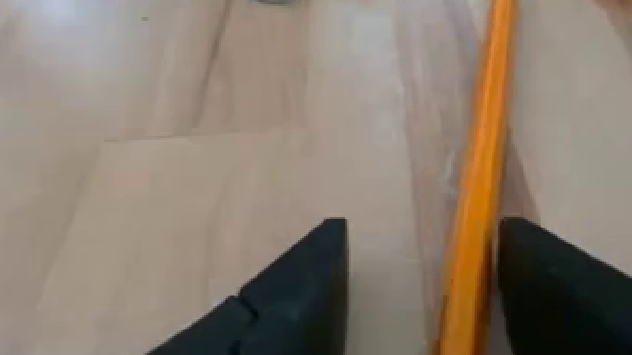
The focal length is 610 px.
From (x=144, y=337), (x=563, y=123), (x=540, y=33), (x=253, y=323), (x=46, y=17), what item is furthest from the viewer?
(x=46, y=17)

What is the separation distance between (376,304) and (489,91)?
5.6 cm

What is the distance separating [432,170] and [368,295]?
0.031 m

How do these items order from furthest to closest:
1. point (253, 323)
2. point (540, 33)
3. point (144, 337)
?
point (540, 33)
point (144, 337)
point (253, 323)

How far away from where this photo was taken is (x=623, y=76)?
0.451ft

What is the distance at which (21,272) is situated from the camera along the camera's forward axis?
4.55 inches

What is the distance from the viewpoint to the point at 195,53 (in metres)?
0.159

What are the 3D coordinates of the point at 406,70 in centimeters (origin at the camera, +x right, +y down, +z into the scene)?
(2.2, -2.6, 14.5)

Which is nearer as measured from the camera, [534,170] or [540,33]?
[534,170]

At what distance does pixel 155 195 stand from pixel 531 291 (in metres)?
0.075

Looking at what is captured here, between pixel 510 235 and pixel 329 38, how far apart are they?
3.23 inches

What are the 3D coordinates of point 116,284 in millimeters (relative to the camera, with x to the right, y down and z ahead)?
(-35, 19, 112)

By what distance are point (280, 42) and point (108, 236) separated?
0.068 m

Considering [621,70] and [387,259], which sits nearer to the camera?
[387,259]

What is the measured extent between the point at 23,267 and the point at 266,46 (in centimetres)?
7.7

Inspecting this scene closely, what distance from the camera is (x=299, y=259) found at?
0.288ft

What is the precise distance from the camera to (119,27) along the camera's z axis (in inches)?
6.70

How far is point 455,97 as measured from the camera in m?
0.137

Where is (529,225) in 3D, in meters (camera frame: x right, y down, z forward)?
(0.035, 0.008, 0.098)

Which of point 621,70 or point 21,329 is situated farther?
point 621,70

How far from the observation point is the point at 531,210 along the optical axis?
0.376 feet

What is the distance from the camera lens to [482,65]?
0.141 metres

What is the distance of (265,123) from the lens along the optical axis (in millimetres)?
137
